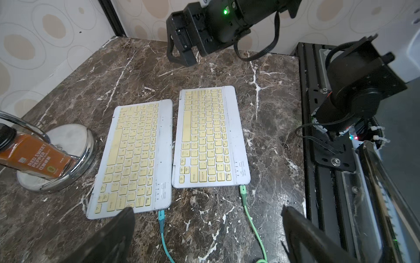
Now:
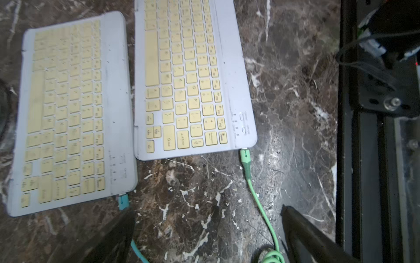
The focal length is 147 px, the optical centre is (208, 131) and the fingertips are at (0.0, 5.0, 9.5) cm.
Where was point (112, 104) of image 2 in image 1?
[160, 151]
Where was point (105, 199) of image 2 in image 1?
[149, 212]
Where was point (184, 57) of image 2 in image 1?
[206, 126]
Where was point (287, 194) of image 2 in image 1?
[271, 219]
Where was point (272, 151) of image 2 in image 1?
[261, 188]
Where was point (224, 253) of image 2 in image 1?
[227, 260]
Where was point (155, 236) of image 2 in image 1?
[179, 242]
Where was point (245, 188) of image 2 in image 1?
[243, 212]
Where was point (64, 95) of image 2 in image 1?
[132, 144]
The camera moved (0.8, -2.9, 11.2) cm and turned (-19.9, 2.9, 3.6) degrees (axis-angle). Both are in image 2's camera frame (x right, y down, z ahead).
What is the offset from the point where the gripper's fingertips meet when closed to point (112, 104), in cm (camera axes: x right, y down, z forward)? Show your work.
Same point in image 1: (160, 151)
Lens distortion: small
With the camera's turn undone = (160, 151) rotated by (19.9, -2.9, -3.6) degrees = (151, 103)
Disparity in x = 151 − 112 = 39 px
Pixels from centre = 151 − 208 = -57 px
Depth = (focal length × move right − pixels from centre × move ahead) / disparity = (147 × 0.8 − (-57) × 11.2) / 39 = (117.6 − (-638.4)) / 39 = 756 / 39 = 19.4 cm
Right of the camera ≈ -12.7 cm
Down from the camera ≈ -3.3 cm
Offset = (right, down, depth) − fingertips = (-12.7, -3.3, 19.4) − (0.0, 5.0, 9.5) = (-12.7, -8.3, 9.9) cm
Is that point where the fingertips would close? no
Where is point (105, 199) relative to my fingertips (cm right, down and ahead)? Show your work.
Same point in image 1: (149, 212)
Lens distortion: small
With the camera's turn undone = (149, 212) rotated by (19.9, -2.9, -3.6) degrees = (151, 158)
Disparity in x = 151 − 105 = 46 px
Pixels from centre = 151 − 208 = -57 px
Depth = (focal length × move right − pixels from centre × move ahead) / disparity = (147 × 0.8 − (-57) × 11.2) / 46 = (117.6 − (-638.4)) / 46 = 756 / 46 = 16.4 cm
Right of the camera ≈ -11.4 cm
Down from the camera ≈ 7.1 cm
Offset = (right, down, depth) − fingertips = (-11.4, 7.1, 16.4) − (0.0, 5.0, 9.5) = (-11.4, 2.1, 6.9) cm
Is that point where the fingertips would close? no
